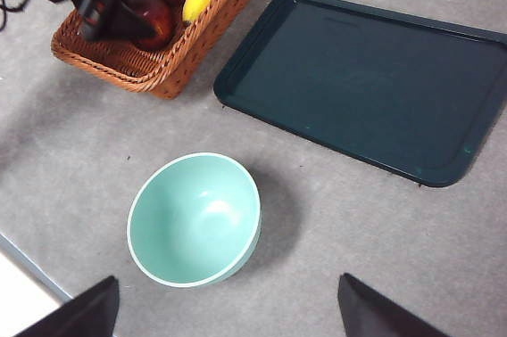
### Which way is the bowl at (195,217) from the gripper, left or right?
left

### sideways and vertical correction to aim the gripper at the banana at (196,5)?
left 36 mm and up 103 mm

### Horizontal alignment with the dark tray at (401,92) requires moving which way, left or right?
right

### Estimate the distance from the fingertips to the red fruit at (143,3).
440 mm

### Relative move from jaws to the basket at (161,72)?
left 69 mm, up 37 mm and forward 324 mm

### Report the dark tray at (401,92)'s offset above or below the gripper's aim line in the gripper frame.
up 22 mm

### Looking down the gripper's axis, how far ahead of the tips is the bowl at (195,217)?
249 mm

